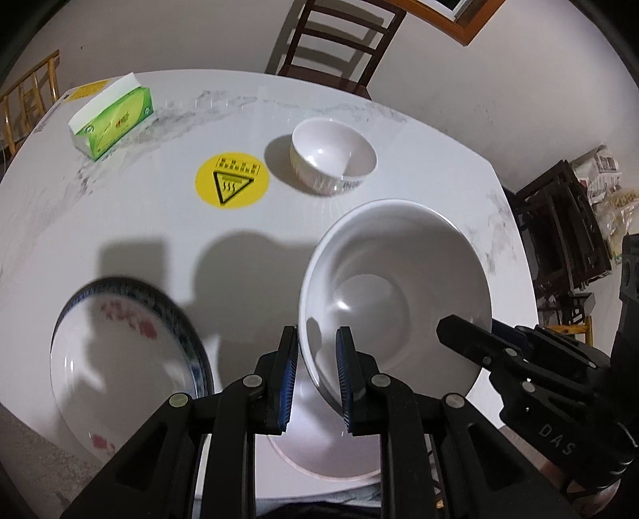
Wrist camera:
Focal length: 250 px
Operator: Could you estimate how far point <358, 292> is from the camera?
a: 45.4 cm b: 15.5 cm c: 26.6 cm
Robot: b
Operator: Tell me how far into the scene point <280, 64> sits, measured from the camera.
a: 48.9 cm b: 30.9 cm c: 77.3 cm
Robot: c
Operator: If you stretched a string from point <499, 354> straight to point <295, 220>, how long would it be?
a: 45.4 cm b: 25.7 cm
Robot: b
Operator: Say whether point <295, 220> sits closer to the lens than point <478, 293> does.
a: Yes b: No
Robot: b
Operator: At what distance from the camera does point <330, 159> appear?
a: 10.7 cm b: 19.3 cm c: 34.8 cm
Robot: c
Operator: Quick one: depth of point <499, 354>?
a: 9.1 cm b: 1.8 cm c: 5.3 cm d: 3.1 cm
Robot: a
Operator: the depth at point <372, 422>?
a: 6.4 cm b: 13.5 cm
Robot: a
Operator: Estimate, in the real 3D scene, the distance from point <372, 422> to point <280, 64>.
a: 212.5 cm b: 119.1 cm c: 676.3 cm d: 379.1 cm
Robot: b
